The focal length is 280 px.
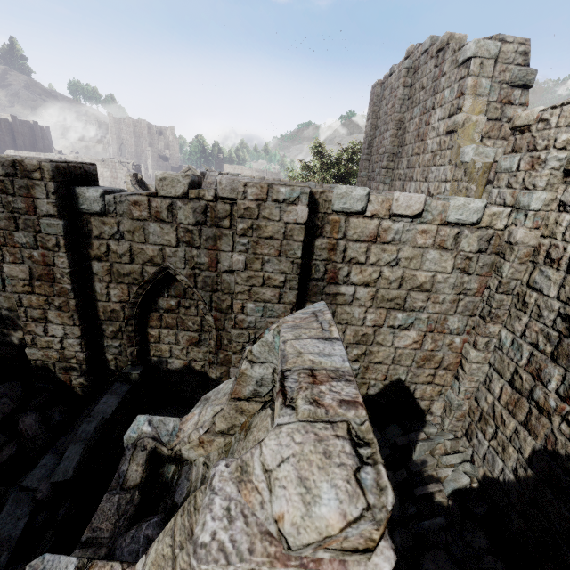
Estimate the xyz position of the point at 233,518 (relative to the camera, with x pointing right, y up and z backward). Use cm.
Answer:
(-13, -59, -72)

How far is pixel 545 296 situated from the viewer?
5.07 m

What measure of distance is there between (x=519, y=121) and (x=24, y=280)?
1041cm

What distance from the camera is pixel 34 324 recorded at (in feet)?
20.4

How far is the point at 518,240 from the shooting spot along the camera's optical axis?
5.34 metres

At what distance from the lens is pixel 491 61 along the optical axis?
803 centimetres

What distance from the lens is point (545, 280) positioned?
5.11 m

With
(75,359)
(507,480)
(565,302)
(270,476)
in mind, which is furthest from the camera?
(75,359)

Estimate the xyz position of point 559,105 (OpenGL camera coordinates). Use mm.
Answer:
(4613, 3013, -4785)

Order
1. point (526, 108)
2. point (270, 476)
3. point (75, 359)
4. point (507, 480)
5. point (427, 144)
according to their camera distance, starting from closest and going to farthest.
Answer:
point (270, 476) → point (507, 480) → point (75, 359) → point (526, 108) → point (427, 144)

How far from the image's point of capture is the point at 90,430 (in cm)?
532

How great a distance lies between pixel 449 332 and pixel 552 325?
6.01ft

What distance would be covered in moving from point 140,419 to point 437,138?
1132 cm

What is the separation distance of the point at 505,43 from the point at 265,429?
11.8m

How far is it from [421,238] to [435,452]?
16.3ft

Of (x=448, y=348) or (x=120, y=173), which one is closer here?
(x=448, y=348)

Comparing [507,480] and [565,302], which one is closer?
[565,302]

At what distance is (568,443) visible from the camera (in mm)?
4438

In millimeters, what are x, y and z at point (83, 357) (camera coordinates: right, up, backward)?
(-4570, -1645, -6457)

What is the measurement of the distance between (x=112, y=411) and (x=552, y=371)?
8.19 metres

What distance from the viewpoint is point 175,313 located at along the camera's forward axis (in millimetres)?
6734

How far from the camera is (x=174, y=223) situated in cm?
573

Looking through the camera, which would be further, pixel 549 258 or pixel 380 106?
pixel 380 106
